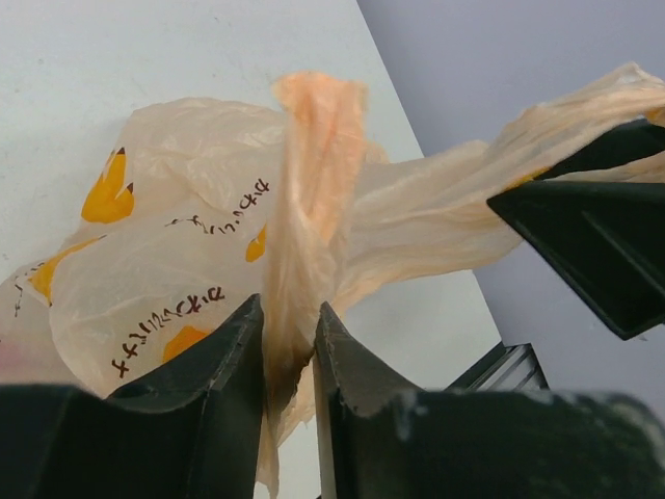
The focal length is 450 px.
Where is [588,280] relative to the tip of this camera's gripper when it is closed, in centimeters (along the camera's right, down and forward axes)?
(12.2, -0.6, 4.7)

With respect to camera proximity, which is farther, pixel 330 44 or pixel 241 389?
pixel 330 44

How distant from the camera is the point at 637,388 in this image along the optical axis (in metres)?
0.637

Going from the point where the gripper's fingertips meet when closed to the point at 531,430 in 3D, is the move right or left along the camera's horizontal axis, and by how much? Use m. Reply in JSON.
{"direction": "right", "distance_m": 0.029}

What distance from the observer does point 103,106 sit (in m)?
0.414

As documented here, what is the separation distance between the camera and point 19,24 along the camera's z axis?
1.268 feet

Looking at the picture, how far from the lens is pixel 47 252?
353 millimetres

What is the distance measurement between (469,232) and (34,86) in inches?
15.49

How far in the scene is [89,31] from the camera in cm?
42.6

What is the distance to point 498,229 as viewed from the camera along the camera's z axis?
20.6 centimetres

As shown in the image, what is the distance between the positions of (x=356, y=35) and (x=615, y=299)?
60.3 centimetres

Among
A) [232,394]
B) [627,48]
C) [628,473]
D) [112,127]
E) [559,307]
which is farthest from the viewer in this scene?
[559,307]

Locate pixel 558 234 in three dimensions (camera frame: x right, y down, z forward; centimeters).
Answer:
(9.3, -0.6, 19.1)

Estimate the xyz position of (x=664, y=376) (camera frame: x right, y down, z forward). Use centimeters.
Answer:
(43.5, 16.8, 61.1)

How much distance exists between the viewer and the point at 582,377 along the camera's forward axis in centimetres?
68.6

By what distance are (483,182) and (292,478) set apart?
1.179 feet

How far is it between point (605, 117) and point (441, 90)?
568mm

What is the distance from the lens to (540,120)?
182 mm

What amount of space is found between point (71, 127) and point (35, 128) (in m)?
0.029

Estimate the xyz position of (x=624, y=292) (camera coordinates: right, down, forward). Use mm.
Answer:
(120, 18, 191)

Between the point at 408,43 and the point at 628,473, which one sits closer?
the point at 628,473

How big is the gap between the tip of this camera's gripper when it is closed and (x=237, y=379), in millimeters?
69

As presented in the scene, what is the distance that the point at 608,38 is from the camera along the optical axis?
55.0 centimetres

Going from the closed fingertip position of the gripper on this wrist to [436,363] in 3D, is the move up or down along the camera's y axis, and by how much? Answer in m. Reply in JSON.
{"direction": "down", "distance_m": 0.131}

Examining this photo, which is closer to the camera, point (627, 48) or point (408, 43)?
point (627, 48)

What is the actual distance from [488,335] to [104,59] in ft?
2.005

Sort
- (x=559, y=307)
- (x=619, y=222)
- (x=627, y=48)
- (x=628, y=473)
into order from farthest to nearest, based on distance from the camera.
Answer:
(x=559, y=307), (x=627, y=48), (x=619, y=222), (x=628, y=473)
